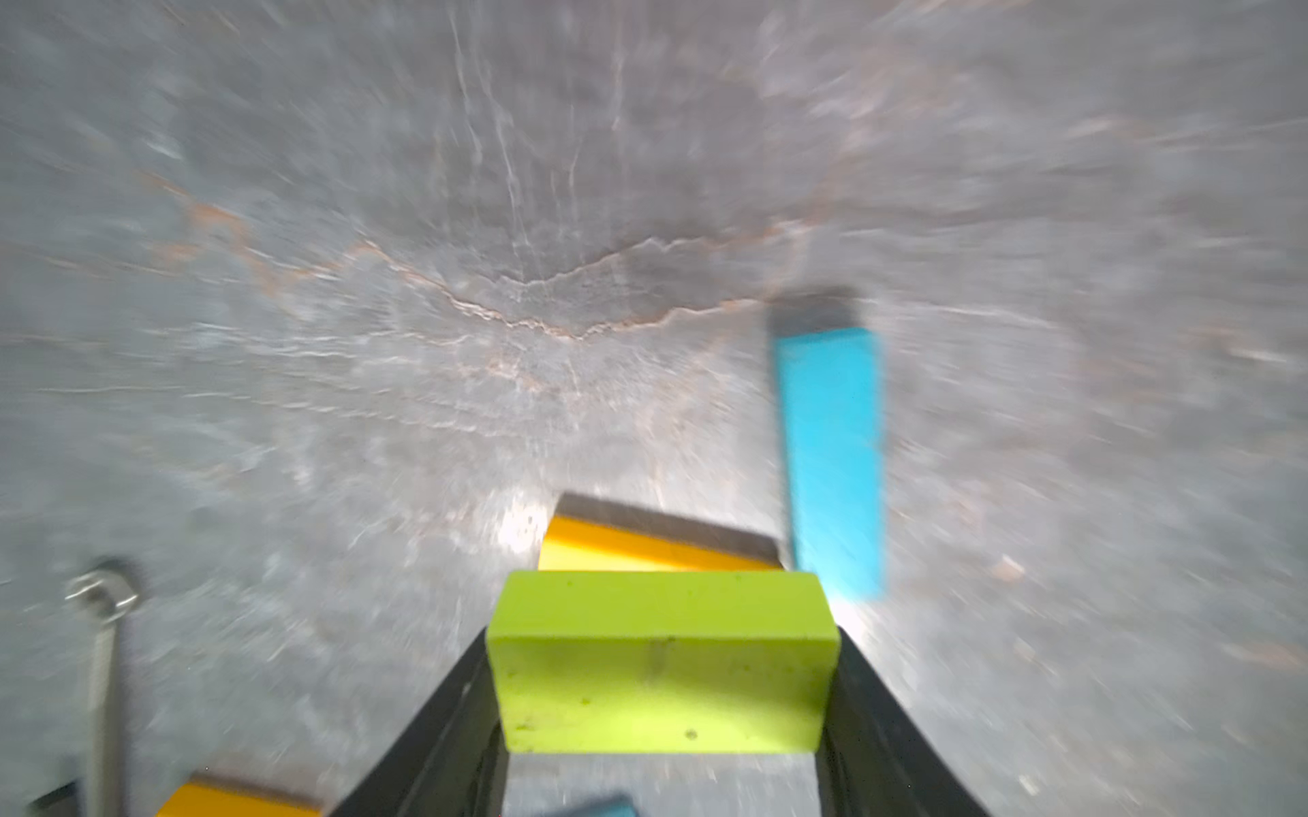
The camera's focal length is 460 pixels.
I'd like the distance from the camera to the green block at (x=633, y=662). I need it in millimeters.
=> 78
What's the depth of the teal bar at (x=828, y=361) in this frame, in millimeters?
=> 145
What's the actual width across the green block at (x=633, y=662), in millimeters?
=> 33
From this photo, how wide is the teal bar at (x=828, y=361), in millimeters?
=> 31
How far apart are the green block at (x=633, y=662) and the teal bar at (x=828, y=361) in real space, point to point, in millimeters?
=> 103
